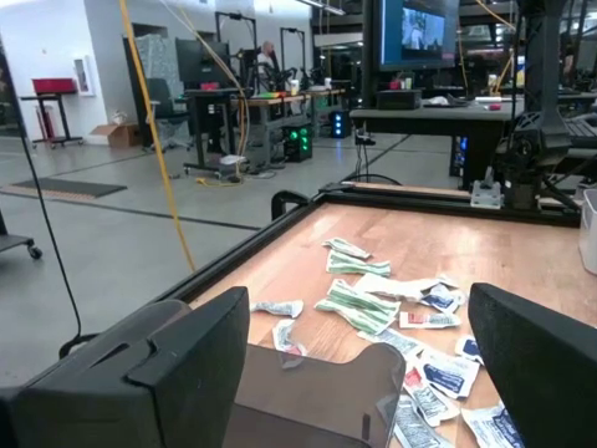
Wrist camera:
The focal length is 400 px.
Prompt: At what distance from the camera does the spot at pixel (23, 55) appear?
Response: 516.7 centimetres.

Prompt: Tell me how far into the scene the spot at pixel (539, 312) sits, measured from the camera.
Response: 8.1 centimetres.

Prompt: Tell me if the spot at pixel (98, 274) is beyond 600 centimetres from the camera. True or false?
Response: False.

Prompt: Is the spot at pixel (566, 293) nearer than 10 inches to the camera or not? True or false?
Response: False.

